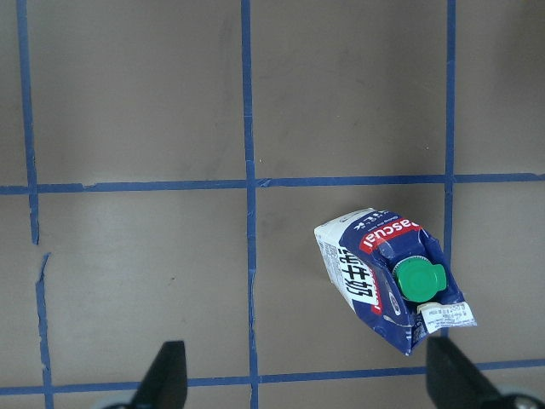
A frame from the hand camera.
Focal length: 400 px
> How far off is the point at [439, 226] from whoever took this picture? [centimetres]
That's 48.1 cm.
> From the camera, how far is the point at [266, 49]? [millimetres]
About 447 mm.
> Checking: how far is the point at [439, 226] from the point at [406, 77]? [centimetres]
Around 18.1 cm.
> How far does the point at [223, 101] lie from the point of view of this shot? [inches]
That's 17.7 in.
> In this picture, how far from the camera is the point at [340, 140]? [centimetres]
Estimated at 46.3 cm.
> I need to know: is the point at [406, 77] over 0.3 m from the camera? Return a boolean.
True
